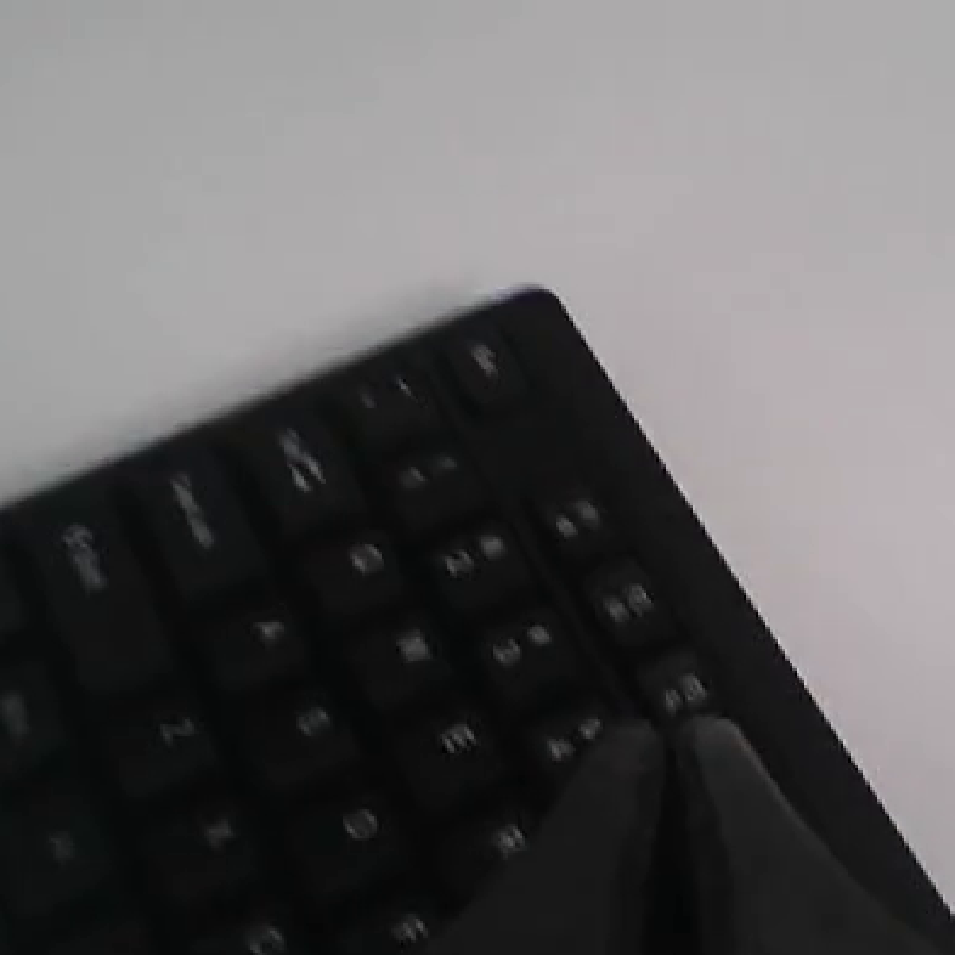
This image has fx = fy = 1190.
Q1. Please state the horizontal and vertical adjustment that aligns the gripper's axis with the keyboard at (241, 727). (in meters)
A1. Left 0.067 metres; down 0.023 metres.

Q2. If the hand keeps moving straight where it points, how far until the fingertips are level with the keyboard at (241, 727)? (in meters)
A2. 0.071 metres.

